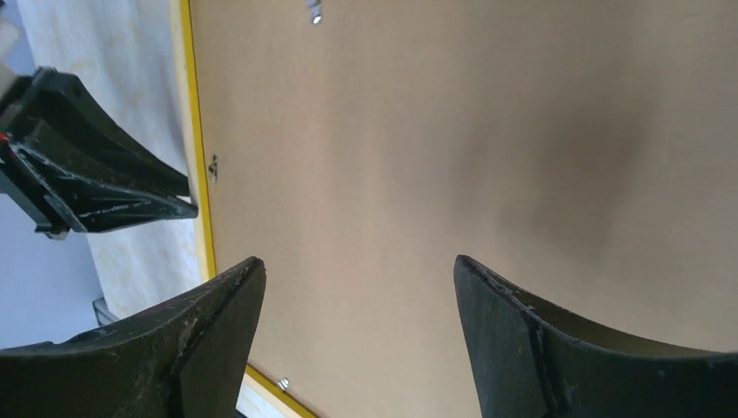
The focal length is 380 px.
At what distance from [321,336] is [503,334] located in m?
0.204

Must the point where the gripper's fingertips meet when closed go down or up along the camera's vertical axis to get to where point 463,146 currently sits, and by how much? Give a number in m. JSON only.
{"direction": "up", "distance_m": 0.050}

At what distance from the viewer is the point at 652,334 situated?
145mm

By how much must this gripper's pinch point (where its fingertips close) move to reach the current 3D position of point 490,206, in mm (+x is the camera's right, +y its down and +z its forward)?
(59, -23, 23)

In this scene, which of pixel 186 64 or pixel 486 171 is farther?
pixel 186 64

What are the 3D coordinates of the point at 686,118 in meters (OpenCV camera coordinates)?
(0.104, -0.031, 0.122)

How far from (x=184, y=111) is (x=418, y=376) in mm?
254

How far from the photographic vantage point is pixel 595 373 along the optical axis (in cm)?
5.9

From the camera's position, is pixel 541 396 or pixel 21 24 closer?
pixel 541 396

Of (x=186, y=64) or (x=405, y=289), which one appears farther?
(x=186, y=64)

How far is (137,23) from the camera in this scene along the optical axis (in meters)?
0.321

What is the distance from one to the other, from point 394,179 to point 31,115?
0.748 feet

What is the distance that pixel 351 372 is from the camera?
27.0 cm

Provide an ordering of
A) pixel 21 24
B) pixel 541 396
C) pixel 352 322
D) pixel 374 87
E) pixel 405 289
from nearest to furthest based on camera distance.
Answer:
pixel 541 396
pixel 374 87
pixel 405 289
pixel 352 322
pixel 21 24

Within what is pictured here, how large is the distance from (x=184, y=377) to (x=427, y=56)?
0.154 meters

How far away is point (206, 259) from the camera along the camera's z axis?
0.339 meters

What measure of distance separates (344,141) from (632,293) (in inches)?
5.99

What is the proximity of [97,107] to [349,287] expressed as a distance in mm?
216

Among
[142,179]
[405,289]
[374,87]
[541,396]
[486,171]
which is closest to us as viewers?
[541,396]

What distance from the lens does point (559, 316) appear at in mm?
88

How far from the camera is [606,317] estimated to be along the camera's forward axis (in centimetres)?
15.4

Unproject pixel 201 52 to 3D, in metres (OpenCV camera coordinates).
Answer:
(-0.120, -0.113, 0.266)

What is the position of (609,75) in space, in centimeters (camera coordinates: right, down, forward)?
(8.5, -4.8, 13.2)

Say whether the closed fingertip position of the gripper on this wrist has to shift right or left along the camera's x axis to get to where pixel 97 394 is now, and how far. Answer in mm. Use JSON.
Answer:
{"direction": "left", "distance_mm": 37}

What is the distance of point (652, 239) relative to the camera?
5.40 inches

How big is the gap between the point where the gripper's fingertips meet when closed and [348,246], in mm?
87

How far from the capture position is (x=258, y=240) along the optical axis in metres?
0.291
